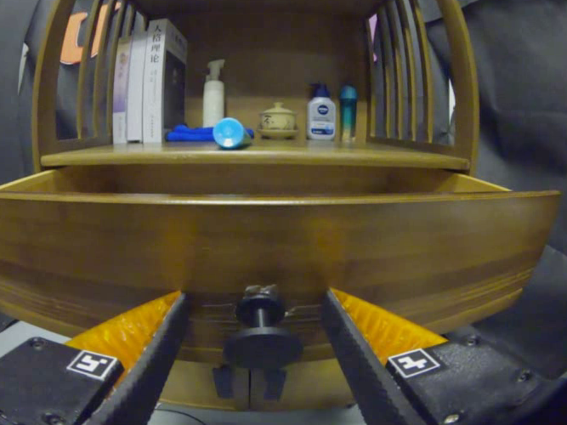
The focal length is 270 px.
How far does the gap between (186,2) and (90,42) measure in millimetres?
284

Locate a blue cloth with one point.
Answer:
[190, 133]

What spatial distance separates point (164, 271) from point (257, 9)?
669 mm

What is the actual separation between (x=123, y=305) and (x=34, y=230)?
83mm

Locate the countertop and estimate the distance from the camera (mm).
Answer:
[386,155], 273 mm

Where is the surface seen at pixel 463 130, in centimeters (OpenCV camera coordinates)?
(23.6, -11.1, 27.9)

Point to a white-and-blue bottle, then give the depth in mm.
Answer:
(320, 114), 530 mm

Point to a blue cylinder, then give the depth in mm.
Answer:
(229,133), 261 mm

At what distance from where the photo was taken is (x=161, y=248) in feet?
0.443

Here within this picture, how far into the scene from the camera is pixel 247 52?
1.667 feet

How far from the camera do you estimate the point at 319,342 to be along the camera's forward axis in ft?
0.574

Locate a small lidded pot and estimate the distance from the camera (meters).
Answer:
[277, 121], 0.498 meters

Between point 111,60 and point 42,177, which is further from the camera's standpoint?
point 111,60

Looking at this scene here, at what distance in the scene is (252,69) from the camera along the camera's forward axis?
52.3cm

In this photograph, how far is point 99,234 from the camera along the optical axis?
12.7 cm

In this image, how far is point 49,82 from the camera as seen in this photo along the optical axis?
0.196 meters

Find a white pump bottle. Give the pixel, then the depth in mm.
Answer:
[213, 95], 484 mm

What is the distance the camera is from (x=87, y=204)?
0.120 metres

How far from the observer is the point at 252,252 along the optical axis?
141 mm

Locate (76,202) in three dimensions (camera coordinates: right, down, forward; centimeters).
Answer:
(-11.2, -0.3, 11.9)

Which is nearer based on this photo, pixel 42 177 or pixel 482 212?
pixel 482 212

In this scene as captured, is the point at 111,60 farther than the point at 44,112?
Yes

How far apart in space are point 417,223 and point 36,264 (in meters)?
0.255
